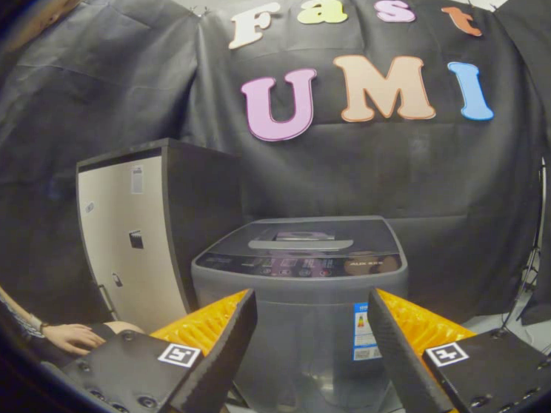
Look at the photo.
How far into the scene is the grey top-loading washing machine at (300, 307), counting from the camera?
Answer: 34.0 cm
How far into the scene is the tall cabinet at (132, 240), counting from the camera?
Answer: 41.4 cm
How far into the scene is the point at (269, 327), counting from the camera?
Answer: 35.7 cm
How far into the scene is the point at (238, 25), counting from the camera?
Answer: 82.6 cm
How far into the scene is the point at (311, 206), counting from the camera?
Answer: 81.1 cm
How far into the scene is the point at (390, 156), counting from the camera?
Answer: 69.4 cm
